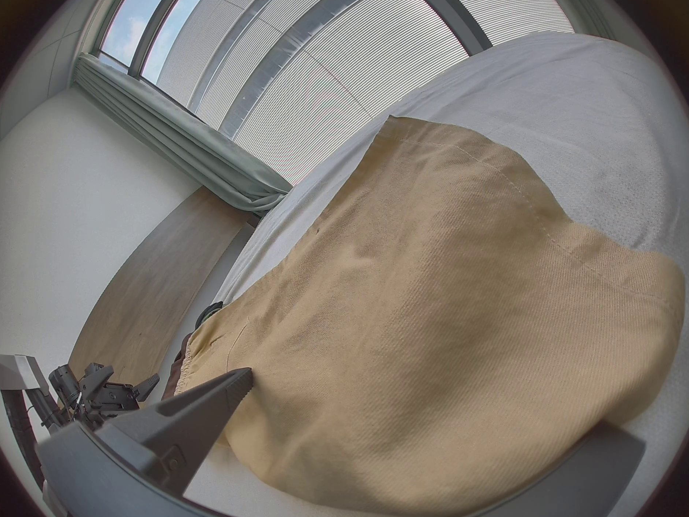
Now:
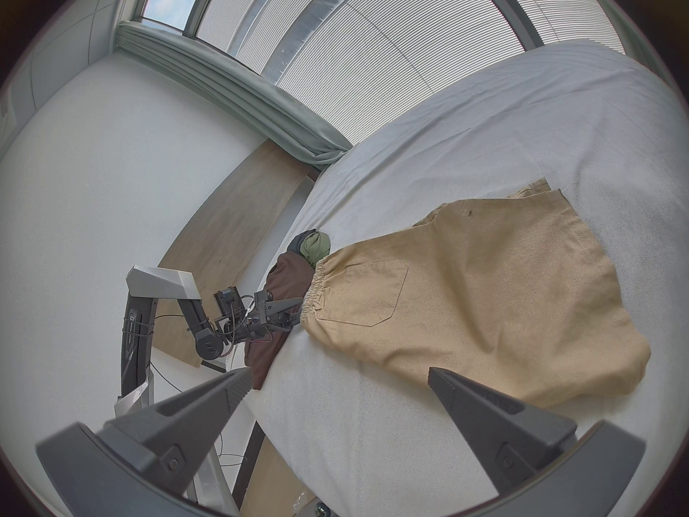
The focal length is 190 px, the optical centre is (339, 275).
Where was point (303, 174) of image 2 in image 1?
[241, 223]
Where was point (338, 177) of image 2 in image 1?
[269, 225]
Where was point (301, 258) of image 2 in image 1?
hidden
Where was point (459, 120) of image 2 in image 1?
hidden
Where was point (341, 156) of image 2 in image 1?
[280, 200]
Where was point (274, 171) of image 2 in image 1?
[206, 222]
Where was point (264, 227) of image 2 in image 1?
[192, 289]
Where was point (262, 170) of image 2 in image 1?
[193, 221]
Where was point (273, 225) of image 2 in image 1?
[203, 286]
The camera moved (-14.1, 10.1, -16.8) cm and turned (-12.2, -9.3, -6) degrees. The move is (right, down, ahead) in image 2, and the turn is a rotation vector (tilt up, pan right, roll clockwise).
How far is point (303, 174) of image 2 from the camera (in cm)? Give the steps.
In image 1: (241, 223)
Lens distortion: too large to triangulate
Depth ~ 126.2 cm
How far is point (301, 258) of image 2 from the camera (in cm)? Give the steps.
In image 1: hidden, so can't triangulate
Depth ~ 57.7 cm
